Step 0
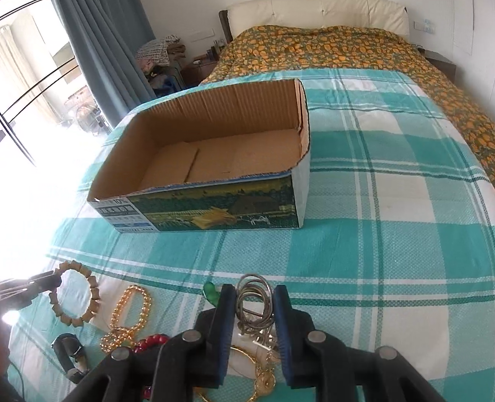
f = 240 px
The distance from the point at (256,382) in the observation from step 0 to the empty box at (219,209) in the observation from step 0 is 0.172 meters.
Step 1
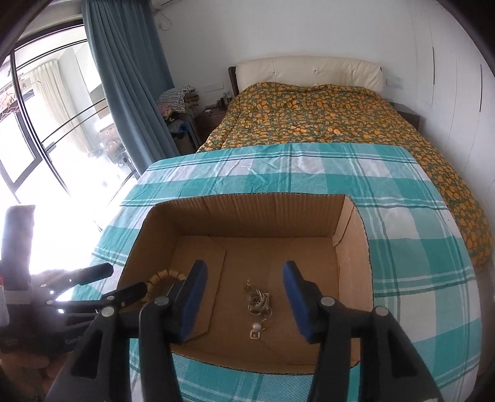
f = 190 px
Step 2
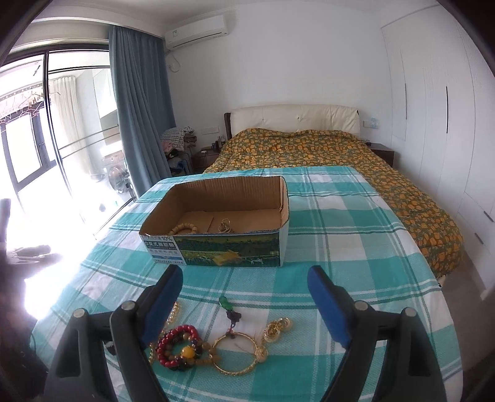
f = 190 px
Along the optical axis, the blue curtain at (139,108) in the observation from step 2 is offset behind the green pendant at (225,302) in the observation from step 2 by 1.220 meters.
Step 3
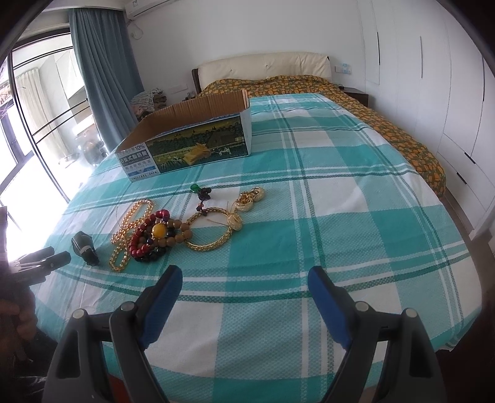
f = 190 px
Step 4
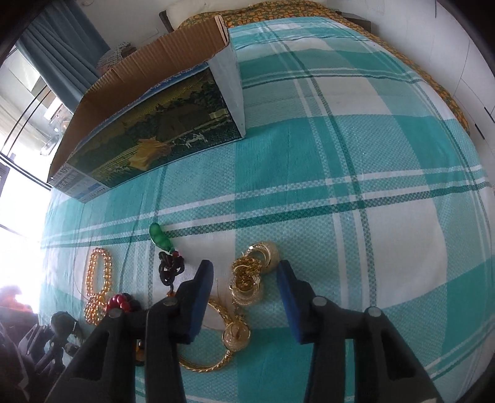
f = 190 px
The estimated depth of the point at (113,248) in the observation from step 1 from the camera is 0.369 meters.
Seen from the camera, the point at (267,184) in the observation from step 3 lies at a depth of 0.275 meters.
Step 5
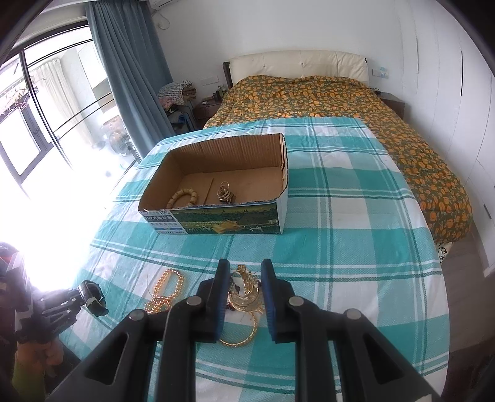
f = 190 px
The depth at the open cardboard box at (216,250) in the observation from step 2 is 0.322 meters.
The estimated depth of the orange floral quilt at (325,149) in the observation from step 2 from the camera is 1.822 meters.
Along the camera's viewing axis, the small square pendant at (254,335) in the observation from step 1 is 0.204 meters out.
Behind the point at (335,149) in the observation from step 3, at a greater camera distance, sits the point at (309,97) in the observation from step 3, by 0.294 meters.
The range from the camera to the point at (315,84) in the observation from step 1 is 1.519 meters.
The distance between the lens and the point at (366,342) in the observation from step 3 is 0.048 meters.
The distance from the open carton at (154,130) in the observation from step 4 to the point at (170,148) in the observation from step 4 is 0.029 meters.
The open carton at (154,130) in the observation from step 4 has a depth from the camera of 0.140 meters.
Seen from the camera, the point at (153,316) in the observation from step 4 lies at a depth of 0.065 meters.
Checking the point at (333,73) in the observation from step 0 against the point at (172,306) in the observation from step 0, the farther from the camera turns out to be the point at (333,73) in the observation from step 0.
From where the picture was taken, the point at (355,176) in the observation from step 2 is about 0.601 meters away.
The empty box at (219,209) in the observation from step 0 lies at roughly 0.243 meters from the camera.
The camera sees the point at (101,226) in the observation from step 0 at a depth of 0.348 meters.
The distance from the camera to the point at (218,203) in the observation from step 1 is 0.263 meters.
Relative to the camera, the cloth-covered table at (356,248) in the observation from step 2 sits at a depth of 0.327 meters.
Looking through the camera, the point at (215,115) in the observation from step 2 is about 2.318 meters away.
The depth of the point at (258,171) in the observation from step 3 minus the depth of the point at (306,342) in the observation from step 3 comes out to 0.174 meters.
